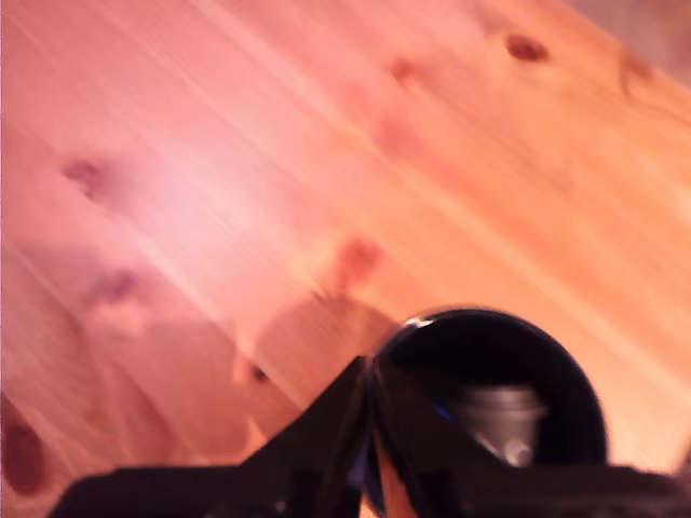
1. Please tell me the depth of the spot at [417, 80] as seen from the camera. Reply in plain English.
It's 13.3 inches away.
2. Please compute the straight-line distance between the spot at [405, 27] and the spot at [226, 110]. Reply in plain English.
Around 5.8 inches.
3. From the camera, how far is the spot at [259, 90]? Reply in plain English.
12.9 inches.
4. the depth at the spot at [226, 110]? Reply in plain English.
The depth is 12.6 inches.
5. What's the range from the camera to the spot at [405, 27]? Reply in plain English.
Its depth is about 14.1 inches.
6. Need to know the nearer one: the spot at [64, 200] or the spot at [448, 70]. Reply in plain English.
That's the spot at [64, 200].
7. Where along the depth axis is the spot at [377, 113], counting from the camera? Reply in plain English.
Roughly 12.8 inches from the viewpoint.
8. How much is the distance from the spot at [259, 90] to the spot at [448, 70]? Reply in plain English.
Best guess: 5.2 inches.
